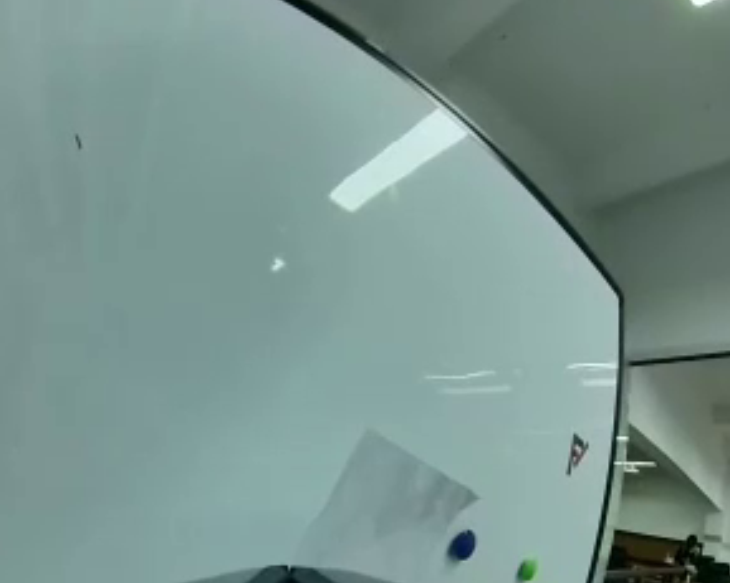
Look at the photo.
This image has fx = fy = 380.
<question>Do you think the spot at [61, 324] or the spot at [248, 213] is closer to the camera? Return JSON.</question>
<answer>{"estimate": "spot at [61, 324]"}</answer>
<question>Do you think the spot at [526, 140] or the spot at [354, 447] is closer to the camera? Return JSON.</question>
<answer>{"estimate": "spot at [354, 447]"}</answer>
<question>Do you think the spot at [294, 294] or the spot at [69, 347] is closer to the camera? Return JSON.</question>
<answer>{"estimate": "spot at [69, 347]"}</answer>
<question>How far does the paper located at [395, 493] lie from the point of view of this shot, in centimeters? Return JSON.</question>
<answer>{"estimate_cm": 27.5}</answer>
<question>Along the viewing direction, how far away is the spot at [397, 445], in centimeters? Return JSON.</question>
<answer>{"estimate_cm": 28.8}</answer>
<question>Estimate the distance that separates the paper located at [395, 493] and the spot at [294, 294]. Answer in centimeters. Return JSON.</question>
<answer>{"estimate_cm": 17.5}</answer>
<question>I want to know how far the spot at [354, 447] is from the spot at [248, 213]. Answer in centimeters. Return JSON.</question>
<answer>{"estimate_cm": 18.5}</answer>
